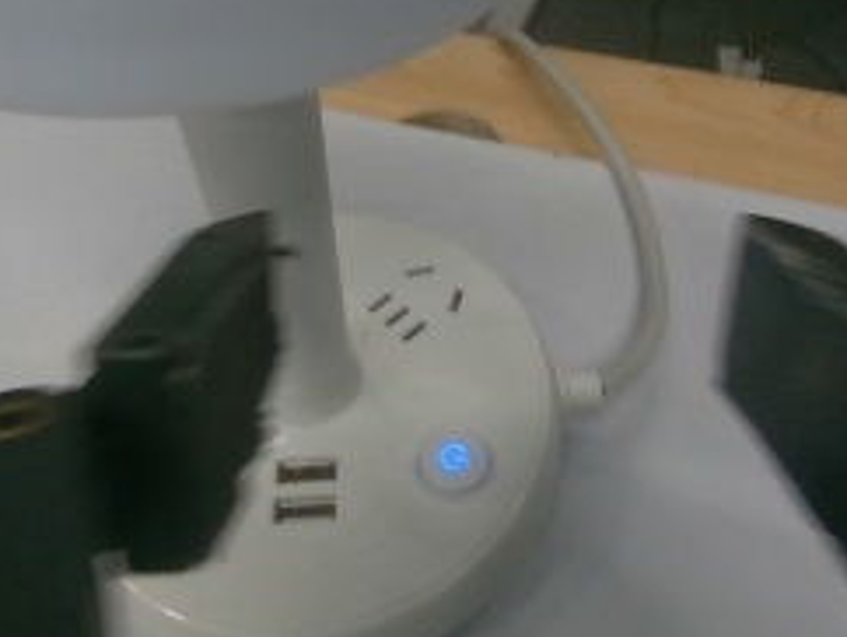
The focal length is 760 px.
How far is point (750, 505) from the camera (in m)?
0.192
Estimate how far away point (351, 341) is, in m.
0.190
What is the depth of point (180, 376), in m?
0.066
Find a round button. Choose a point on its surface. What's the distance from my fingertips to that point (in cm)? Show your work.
Where the fingertips would meet: at (485, 285), depth ≈ 11.2 cm
Round button: at (456, 456), depth ≈ 16.7 cm
Forward = object depth - fingertip depth = 16.7 - 11.2 = 5.5 cm
Right of the fingertips ≈ -0.2 cm
Down from the fingertips ≈ 4.2 cm
Straight-line distance = √(forward² + right² + down²) = √(5.5² + (-0.2)² + 4.2²) = 6.9 cm
